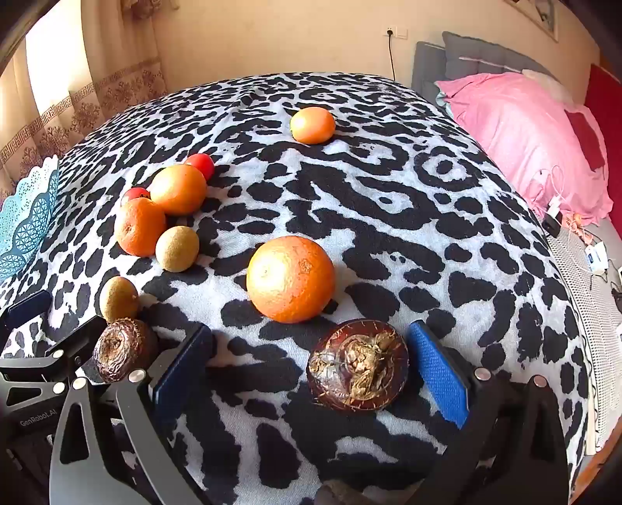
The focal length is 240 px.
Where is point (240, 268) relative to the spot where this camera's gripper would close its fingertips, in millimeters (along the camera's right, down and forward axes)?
(-40, -30, 2)

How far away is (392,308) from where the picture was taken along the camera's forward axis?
11.5 cm

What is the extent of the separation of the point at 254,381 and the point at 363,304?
65 millimetres

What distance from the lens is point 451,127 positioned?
0.235 m

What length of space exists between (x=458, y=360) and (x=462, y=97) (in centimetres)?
149.9

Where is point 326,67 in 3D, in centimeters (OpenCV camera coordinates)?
(11.0, -119.1, 116.1)

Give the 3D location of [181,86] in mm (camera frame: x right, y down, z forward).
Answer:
(-858, -1150, 1140)

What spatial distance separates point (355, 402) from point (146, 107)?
58.3 centimetres

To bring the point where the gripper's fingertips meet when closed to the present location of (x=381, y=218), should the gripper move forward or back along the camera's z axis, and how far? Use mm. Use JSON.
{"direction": "forward", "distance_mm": 21}

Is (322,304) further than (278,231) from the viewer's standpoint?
No

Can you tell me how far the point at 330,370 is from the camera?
3.25 inches

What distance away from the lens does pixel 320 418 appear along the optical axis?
86 mm

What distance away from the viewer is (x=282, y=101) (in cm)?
26.7

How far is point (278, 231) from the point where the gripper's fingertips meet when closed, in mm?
58

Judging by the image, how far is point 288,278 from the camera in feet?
0.302

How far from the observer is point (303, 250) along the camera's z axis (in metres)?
0.097

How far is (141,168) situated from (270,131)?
0.149 meters

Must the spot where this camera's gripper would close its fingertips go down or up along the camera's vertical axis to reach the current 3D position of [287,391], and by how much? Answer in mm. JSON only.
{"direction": "down", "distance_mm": 23}

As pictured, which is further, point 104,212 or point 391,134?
point 391,134

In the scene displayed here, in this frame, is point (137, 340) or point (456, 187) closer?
point (137, 340)

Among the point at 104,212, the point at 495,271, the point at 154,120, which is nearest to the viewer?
the point at 495,271

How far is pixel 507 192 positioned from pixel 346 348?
22.0cm

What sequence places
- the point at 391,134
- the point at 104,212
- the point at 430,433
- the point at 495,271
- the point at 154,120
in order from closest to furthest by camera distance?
the point at 430,433 < the point at 495,271 < the point at 104,212 < the point at 391,134 < the point at 154,120

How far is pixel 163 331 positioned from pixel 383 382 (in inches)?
4.41

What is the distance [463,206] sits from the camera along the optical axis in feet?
0.514

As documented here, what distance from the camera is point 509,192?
0.551 feet

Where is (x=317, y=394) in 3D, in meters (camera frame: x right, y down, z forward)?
(0.003, 0.055, 0.084)
